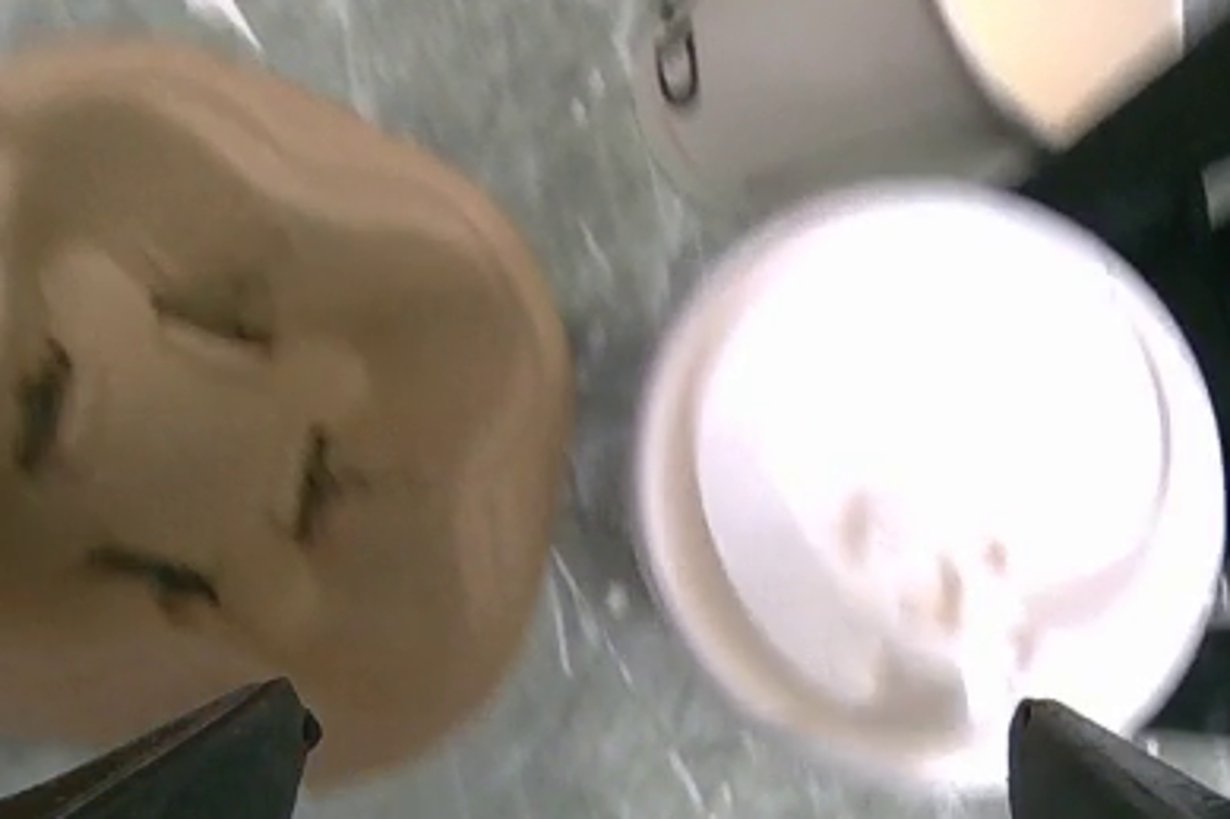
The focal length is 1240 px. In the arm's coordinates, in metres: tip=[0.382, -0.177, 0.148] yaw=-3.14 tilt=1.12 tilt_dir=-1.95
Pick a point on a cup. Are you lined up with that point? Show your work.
Cup: pixel (943, 4)
Where the gripper would land if lowered straight down: (412, 714)
Error right in the image ≈ 0.084 m
Error up in the image ≈ 0.137 m
Image right, in the arm's axes = (cos(yaw), sin(yaw)) = (cos(-3.14), sin(-3.14)) = (-1.000, -0.002)
Image up, in the arm's axes = (-sin(yaw), cos(yaw)) = (0.002, -1.000)
Move = error right × image right + error up × image up = 0.084 × (-1.000, -0.002) + 0.137 × (0.002, -1.000) = (-0.084, -0.137) m
New position = tip + move = (0.382, -0.177) + (-0.084, -0.137) = (0.298, -0.314) m
Length of the move = √((-0.084)² + (-0.137)²) = 0.161 m
Lined up (within 0.02 m)? 0.161 ≥ 0.02, so no
